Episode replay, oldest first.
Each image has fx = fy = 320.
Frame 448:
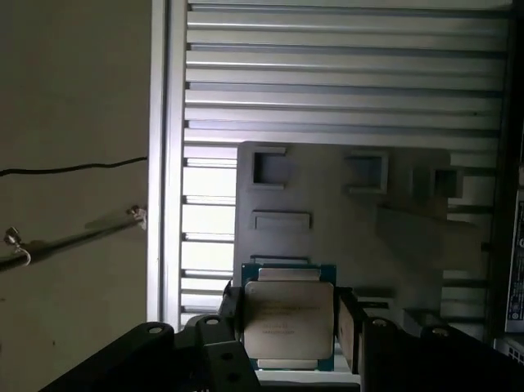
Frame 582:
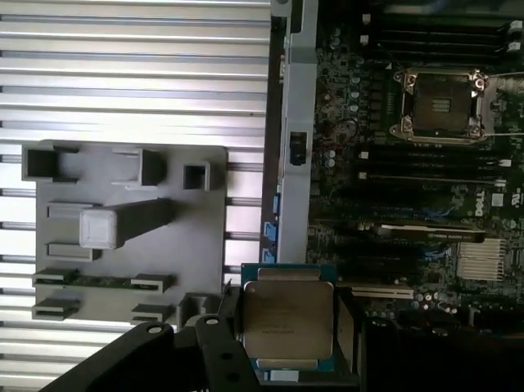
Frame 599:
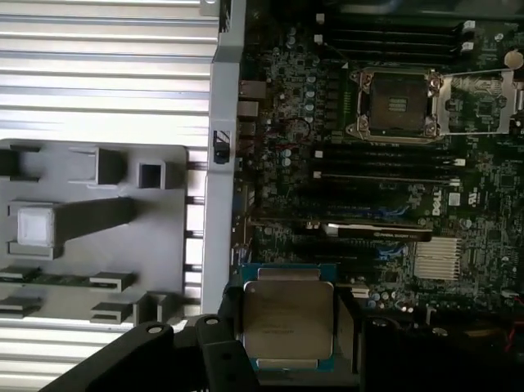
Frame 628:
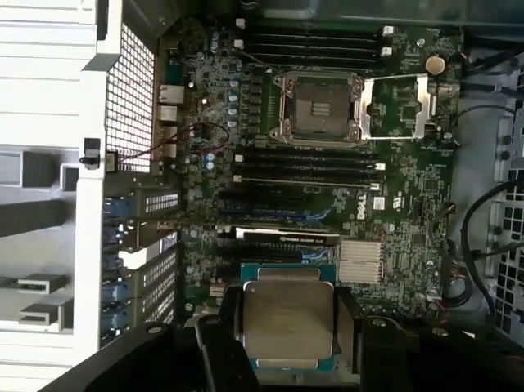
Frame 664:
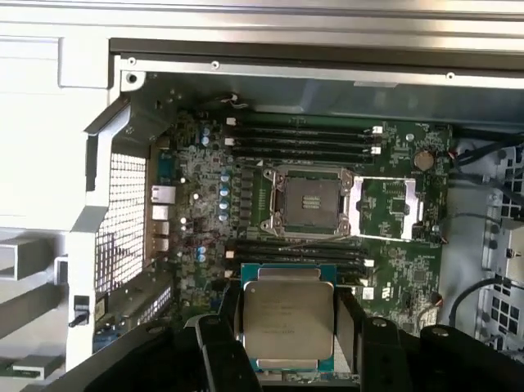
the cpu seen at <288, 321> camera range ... 0.15 m
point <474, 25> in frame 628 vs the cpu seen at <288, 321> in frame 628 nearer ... the cpu seen at <288, 321> in frame 628
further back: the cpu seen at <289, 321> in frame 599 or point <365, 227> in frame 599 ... point <365, 227> in frame 599
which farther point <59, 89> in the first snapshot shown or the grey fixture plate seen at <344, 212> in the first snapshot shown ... point <59, 89> in the first snapshot shown
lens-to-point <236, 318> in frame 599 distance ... 0.14 m
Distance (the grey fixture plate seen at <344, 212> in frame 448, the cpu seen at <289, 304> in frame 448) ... 0.20 m
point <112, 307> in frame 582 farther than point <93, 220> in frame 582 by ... 0.15 m
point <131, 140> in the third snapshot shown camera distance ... 0.37 m
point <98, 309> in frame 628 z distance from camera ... 0.20 m
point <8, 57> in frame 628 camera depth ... 0.37 m
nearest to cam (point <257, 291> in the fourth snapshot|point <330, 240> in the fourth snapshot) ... point <257, 291> in the fourth snapshot
